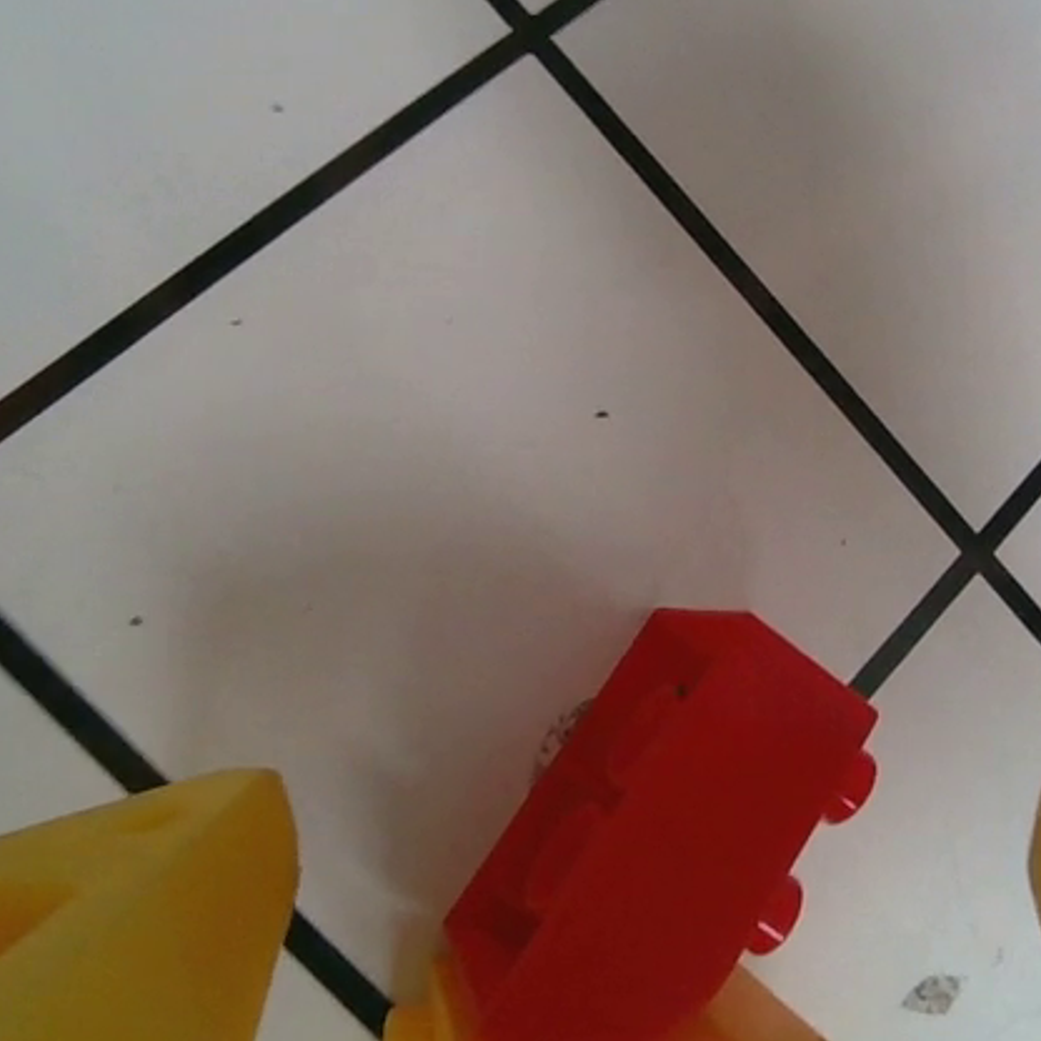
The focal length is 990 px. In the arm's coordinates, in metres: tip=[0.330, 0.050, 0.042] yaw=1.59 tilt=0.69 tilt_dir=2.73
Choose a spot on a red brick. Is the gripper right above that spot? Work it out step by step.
Red brick: at (664, 847)
Going straight down, the gripper lands at: (642, 810)
Offset right in the image: about 0.002 m
Offset up in the image: about -0.004 m
Image right, in the arm's axes = (cos(yaw), sin(yaw)) = (cos(1.59), sin(1.59)) = (-0.019, 1.000)
Image up, in the arm's axes = (-sin(yaw), cos(yaw)) = (-1.000, -0.019)
Move = offset right * image right + offset up * image up = 0.002 * (-0.019, 1.000) + (-0.004) * (-1.000, -0.019) = (0.004, 0.002) m
Goal = tip + move = (0.330, 0.050) + (0.004, 0.002) = (0.334, 0.052) m
Distance to move = sqrt(0.004^2 + 0.002^2) = 0.004 m
Lined up (within 0.02 m)? 0.004 < 0.02, so yes
